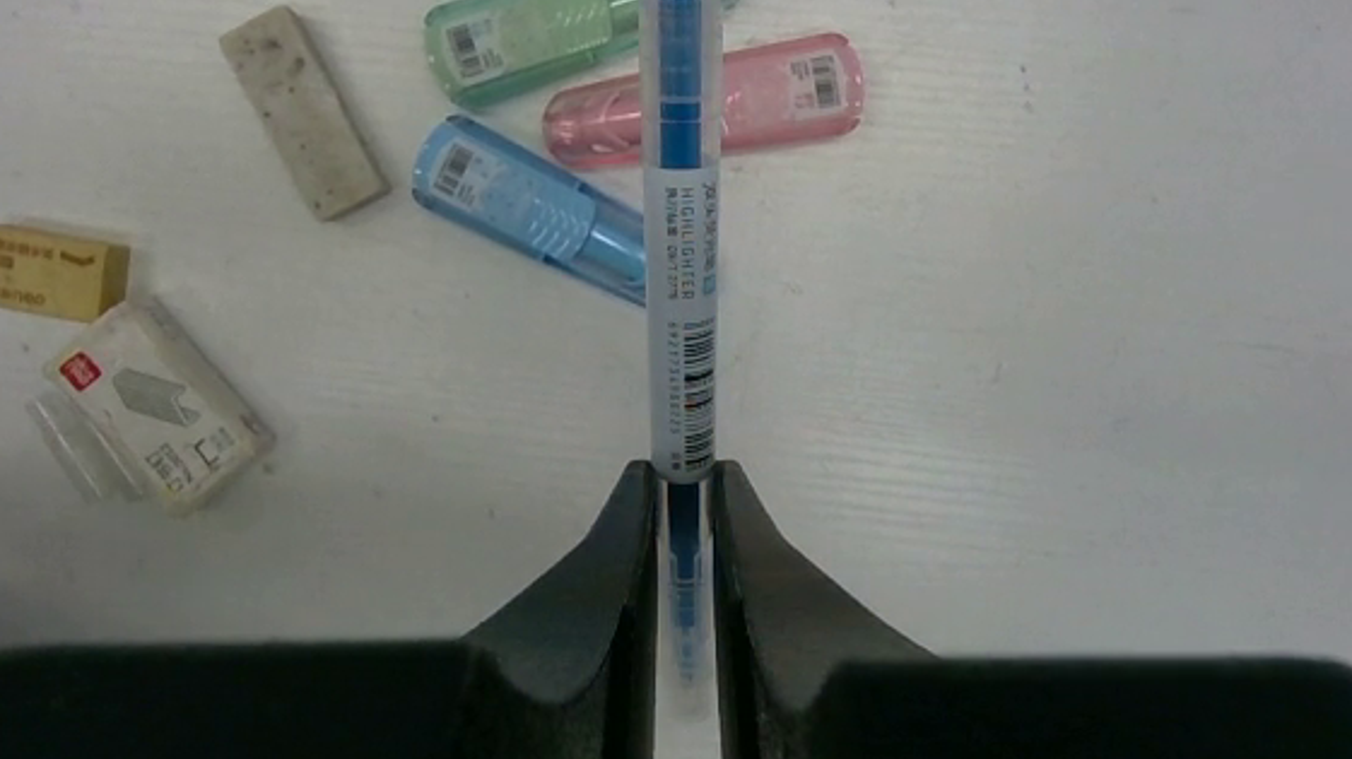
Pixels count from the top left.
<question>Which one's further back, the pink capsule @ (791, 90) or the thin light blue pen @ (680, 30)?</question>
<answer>The pink capsule lies farther out.</answer>
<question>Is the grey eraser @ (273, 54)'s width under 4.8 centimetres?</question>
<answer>yes</answer>
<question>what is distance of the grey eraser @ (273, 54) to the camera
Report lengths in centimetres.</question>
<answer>About 25 centimetres.</answer>
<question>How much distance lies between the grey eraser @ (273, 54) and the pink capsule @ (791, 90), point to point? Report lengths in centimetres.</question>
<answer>Roughly 14 centimetres.</answer>
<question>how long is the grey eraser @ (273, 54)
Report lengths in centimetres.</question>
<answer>I'd guess 6 centimetres.</answer>
